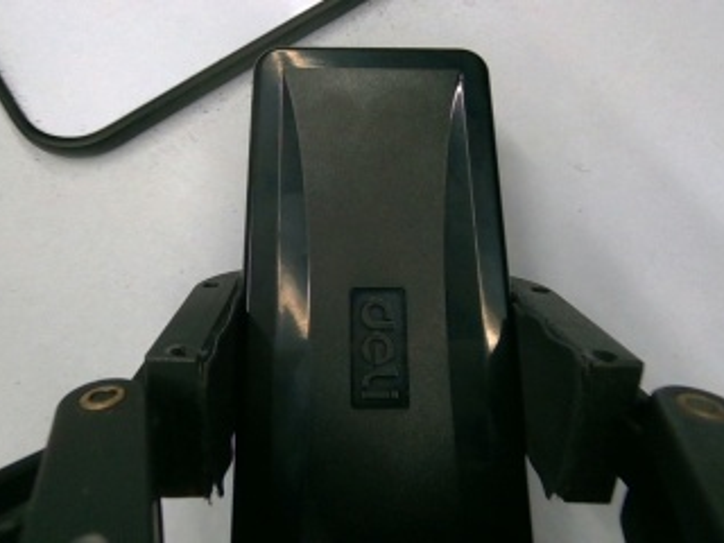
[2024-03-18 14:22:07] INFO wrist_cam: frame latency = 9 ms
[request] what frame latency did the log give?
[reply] 9 ms
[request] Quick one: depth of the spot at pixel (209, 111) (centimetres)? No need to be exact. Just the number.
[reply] 13
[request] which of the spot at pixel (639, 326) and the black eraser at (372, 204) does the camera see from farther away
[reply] spot at pixel (639, 326)
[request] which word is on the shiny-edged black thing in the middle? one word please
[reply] deli
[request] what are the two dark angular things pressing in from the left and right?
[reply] gripper jaws
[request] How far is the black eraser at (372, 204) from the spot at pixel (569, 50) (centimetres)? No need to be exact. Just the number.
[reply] 9
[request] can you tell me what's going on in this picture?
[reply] a black, rounded-corner object with a logo on it is held between two dark gripper jaws over a pale surface, with part of a black-rimmed thing at the top left.
